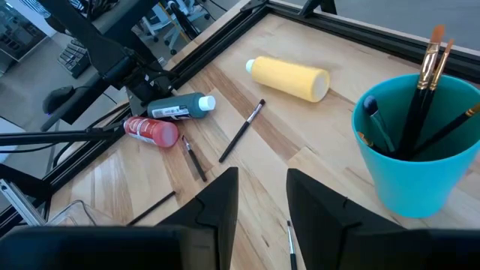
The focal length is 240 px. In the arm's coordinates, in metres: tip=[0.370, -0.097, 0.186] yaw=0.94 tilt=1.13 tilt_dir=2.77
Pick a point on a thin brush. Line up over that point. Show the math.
Thin brush: pixel (463, 116)
Where the gripper would land: (344, 268)
Offset right in the image: about 0.110 m
Offset up in the image: about 0.053 m
Image right, in the arm's axes = (cos(yaw), sin(yaw)) = (cos(0.94), sin(0.94)) = (0.590, 0.808)
Image up, in the arm's axes = (-sin(yaw), cos(yaw)) = (-0.808, 0.590)
Move = offset right * image right + offset up * image up = 0.110 * (0.590, 0.808) + 0.053 * (-0.808, 0.590) = (0.022, 0.120) m
New position = tip + move = (0.370, -0.097) + (0.022, 0.120) = (0.392, 0.023) m
Distance to move = sqrt(0.022^2 + 0.120^2) = 0.122 m
Lined up before the move (within 0.02 m)? 0.122 >= 0.02, so no
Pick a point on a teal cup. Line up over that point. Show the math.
Teal cup: pixel (415, 182)
Where the gripper would land: (344, 268)
Offset right in the image: about 0.073 m
Offset up in the image: about 0.029 m
Image right, in the arm's axes = (cos(yaw), sin(yaw)) = (cos(0.94), sin(0.94)) = (0.590, 0.808)
Image up, in the arm's axes = (-sin(yaw), cos(yaw)) = (-0.808, 0.590)
Move = offset right * image right + offset up * image up = 0.073 * (0.590, 0.808) + 0.029 * (-0.808, 0.590) = (0.020, 0.076) m
New position = tip + move = (0.370, -0.097) + (0.020, 0.076) = (0.390, -0.021) m
Distance to move = sqrt(0.020^2 + 0.076^2) = 0.079 m
Lined up before the move (within 0.02 m)? 0.079 >= 0.02, so no
